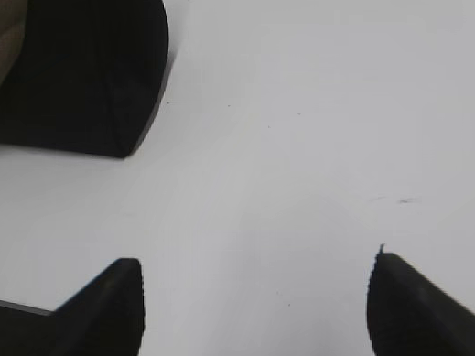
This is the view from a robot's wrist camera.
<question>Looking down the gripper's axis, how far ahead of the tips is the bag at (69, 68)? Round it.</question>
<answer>0.26 metres</answer>
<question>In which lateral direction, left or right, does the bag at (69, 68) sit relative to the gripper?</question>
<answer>Left</answer>
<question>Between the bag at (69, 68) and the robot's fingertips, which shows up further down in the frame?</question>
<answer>The robot's fingertips</answer>
